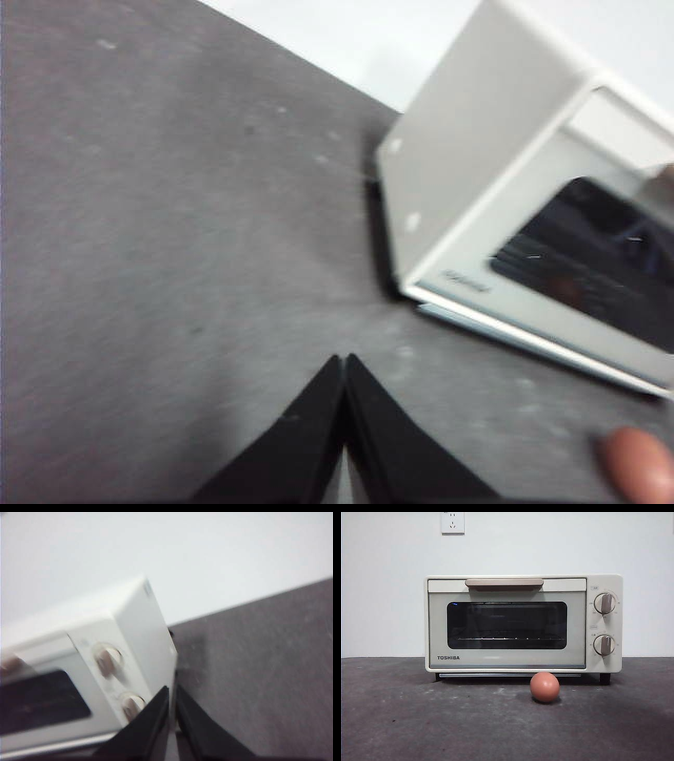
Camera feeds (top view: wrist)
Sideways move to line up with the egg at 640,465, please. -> 0.214 m to the right
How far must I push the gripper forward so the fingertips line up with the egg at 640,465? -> 0.168 m
